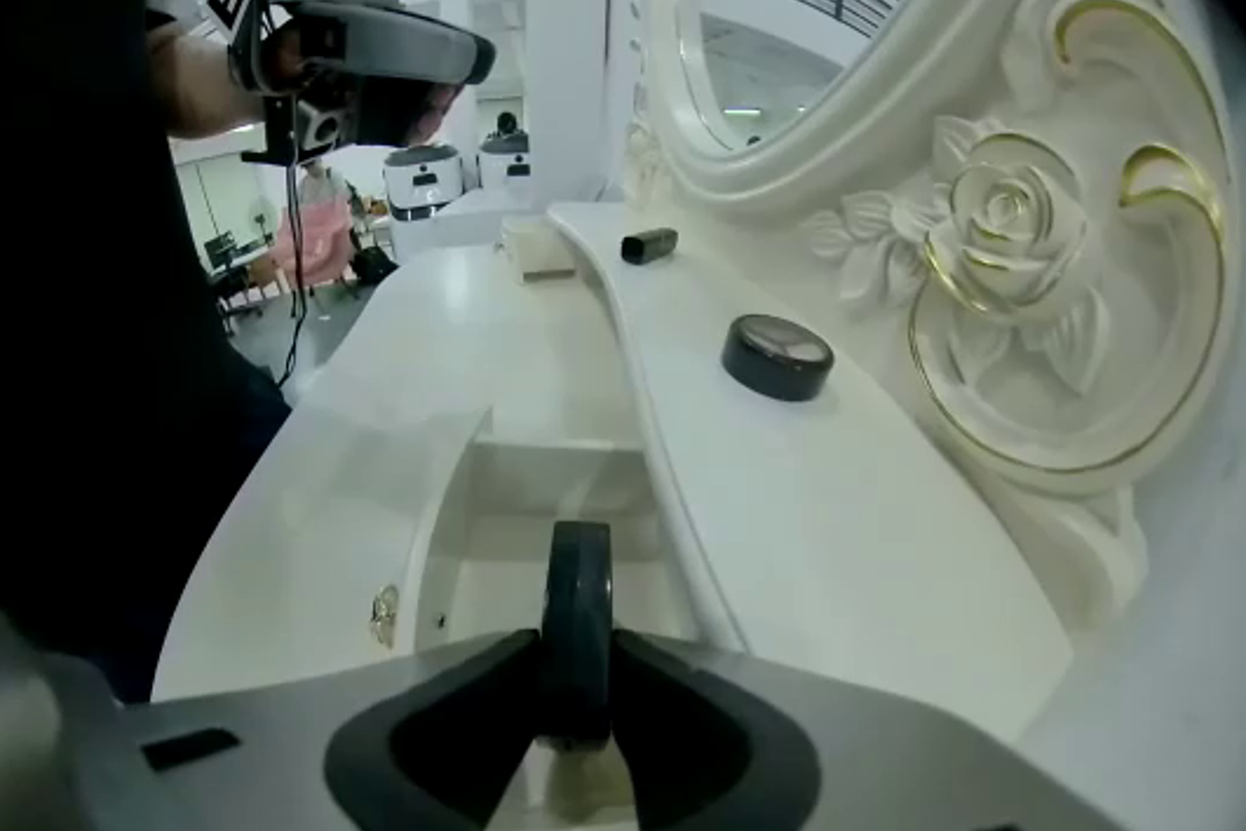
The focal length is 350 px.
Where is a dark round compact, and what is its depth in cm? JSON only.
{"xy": [573, 613], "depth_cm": 10.9}
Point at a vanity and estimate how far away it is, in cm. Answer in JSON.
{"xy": [862, 550], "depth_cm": 9.0}
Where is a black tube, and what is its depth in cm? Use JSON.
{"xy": [648, 240], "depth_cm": 25.2}
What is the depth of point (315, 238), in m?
2.168
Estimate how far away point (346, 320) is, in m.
2.172
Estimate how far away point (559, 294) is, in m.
0.440
